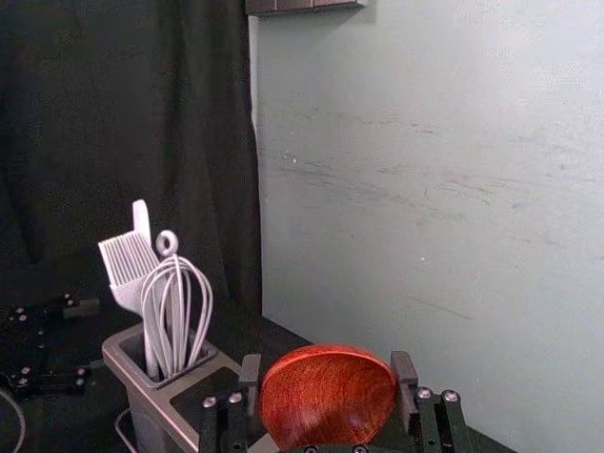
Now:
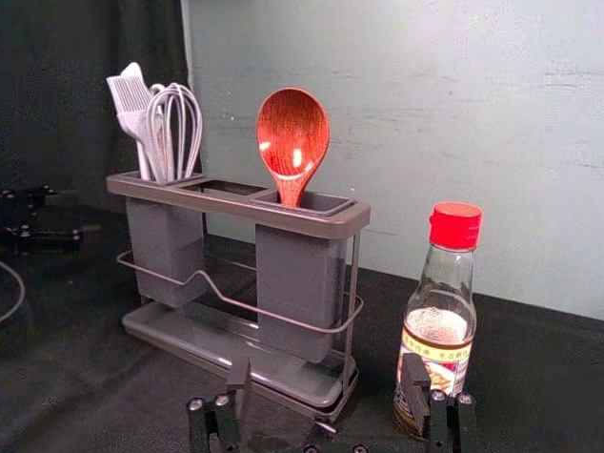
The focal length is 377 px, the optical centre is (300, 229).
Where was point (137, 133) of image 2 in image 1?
[134, 309]
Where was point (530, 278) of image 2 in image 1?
out of view
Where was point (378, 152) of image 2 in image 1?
[458, 223]
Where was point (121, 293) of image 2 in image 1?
hidden
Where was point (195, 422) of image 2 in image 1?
on the gripper
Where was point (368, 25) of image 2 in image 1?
[459, 73]
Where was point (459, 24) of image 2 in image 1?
[587, 81]
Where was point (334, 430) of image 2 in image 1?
out of view
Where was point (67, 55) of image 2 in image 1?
[128, 100]
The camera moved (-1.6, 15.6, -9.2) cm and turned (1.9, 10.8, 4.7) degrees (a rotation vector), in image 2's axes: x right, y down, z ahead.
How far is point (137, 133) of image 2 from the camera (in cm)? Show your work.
Same point in image 1: (134, 309)
Lens distortion: small
With the camera's turn undone = (134, 309) rotated by (-1.9, -10.8, -4.7) degrees = (47, 350)
Parallax in y = 350 - 133 = 217 px
Pixels from centre = 350 - 229 = 121 px
Depth = (focal length * move down - pixels from centre * move ahead) / parallax = (377 * 15.6 - 121 * (-9.2)) / 217 = (5881.2 - (-1113.2)) / 217 = 6994.4 / 217 = 32.2 cm
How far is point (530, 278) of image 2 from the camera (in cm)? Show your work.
Same point in image 1: out of view, so can't triangulate
Estimated depth ≈ 73.0 cm
